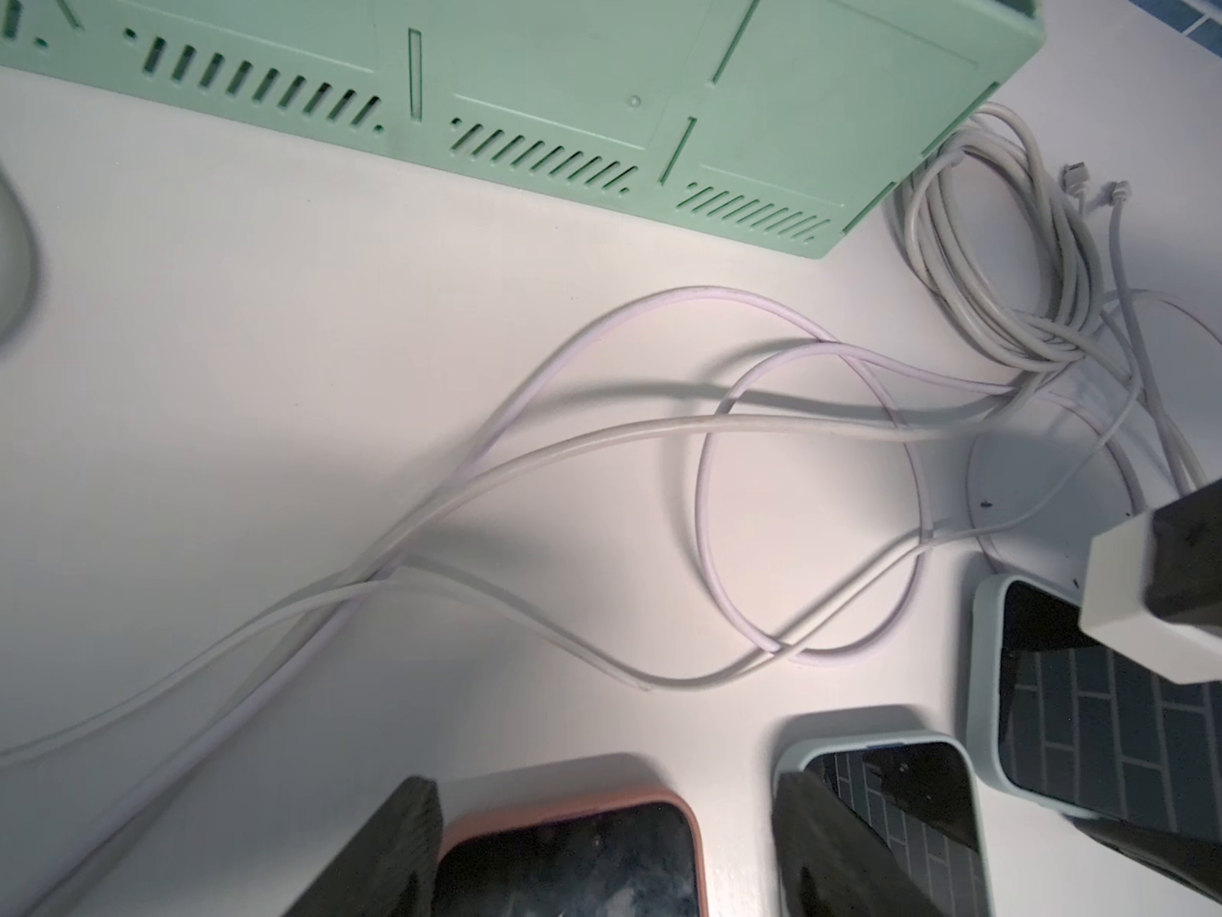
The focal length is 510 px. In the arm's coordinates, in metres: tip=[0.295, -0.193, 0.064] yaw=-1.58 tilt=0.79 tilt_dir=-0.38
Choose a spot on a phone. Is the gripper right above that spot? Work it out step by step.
Phone: at (1115, 740)
Where the gripper would land: (544, 731)
Offset right in the image ≈ 0.188 m
Offset up in the image ≈ -0.009 m
Image right, in the arm's axes = (cos(yaw), sin(yaw)) = (cos(-1.58), sin(-1.58)) = (-0.009, -1.000)
Image up, in the arm's axes = (-sin(yaw), cos(yaw)) = (1.000, -0.009)
Move = offset right * image right + offset up * image up = 0.188 * (-0.009, -1.000) + (-0.009) * (1.000, -0.009) = (-0.011, -0.188) m
Goal = tip + move = (0.295, -0.193) + (-0.011, -0.188) = (0.284, -0.381) m
Length of the move = sqrt((-0.011)^2 + (-0.188)^2) = 0.188 m
Lined up (within 0.02 m)? 0.188 >= 0.02, so no
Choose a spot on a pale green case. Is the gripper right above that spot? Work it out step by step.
Pale green case: at (738, 119)
Where the gripper would land: (544, 731)
Offset right in the image ≈ 0.044 m
Offset up in the image ≈ 0.164 m
Image right, in the arm's axes = (cos(yaw), sin(yaw)) = (cos(-1.58), sin(-1.58)) = (-0.009, -1.000)
Image up, in the arm's axes = (-sin(yaw), cos(yaw)) = (1.000, -0.009)
Move = offset right * image right + offset up * image up = 0.044 * (-0.009, -1.000) + 0.164 * (1.000, -0.009) = (0.164, -0.045) m
Goal = tip + move = (0.295, -0.193) + (0.164, -0.045) = (0.459, -0.238) m
Length of the move = sqrt(0.164^2 + (-0.045)^2) = 0.170 m
Lined up (within 0.02 m)? 0.170 >= 0.02, so no
